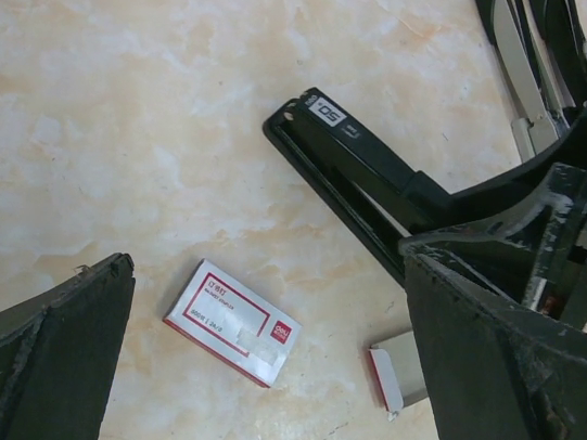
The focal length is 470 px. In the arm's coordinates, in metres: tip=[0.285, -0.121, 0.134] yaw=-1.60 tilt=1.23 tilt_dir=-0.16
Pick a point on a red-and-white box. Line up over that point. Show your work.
Red-and-white box: pixel (220, 314)
Going straight down, the gripper lands at: (194, 307)
Error right in the picture ≈ 0.014 m
Error up in the picture ≈ -0.003 m
Picture right, in the arm's axes = (cos(yaw), sin(yaw)) = (cos(-1.60), sin(-1.60)) = (-0.029, -1.000)
Picture up, in the arm's axes = (-sin(yaw), cos(yaw)) = (1.000, -0.029)
Move = error right × picture right + error up × picture up = 0.014 × (-0.029, -1.000) + (-0.003) × (1.000, -0.029) = (-0.003, -0.014) m
New position = tip + move = (0.285, -0.121) + (-0.003, -0.014) = (0.282, -0.135) m
Length of the move = √((-0.003)² + (-0.014)²) = 0.014 m
Lined up already (within 0.02 m)? 0.014 < 0.02, so yes
